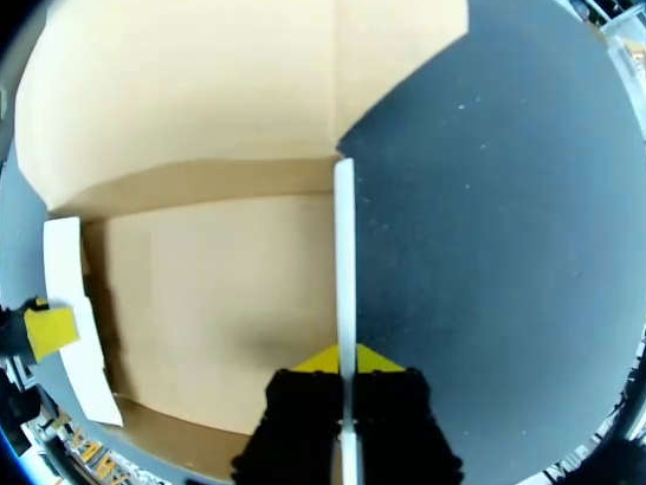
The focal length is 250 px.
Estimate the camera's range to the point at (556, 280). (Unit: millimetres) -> 102 mm.
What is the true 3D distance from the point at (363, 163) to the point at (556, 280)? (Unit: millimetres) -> 140 mm.
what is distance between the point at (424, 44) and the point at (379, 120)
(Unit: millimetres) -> 68 mm.
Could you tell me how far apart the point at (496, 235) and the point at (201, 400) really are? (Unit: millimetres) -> 190 mm.
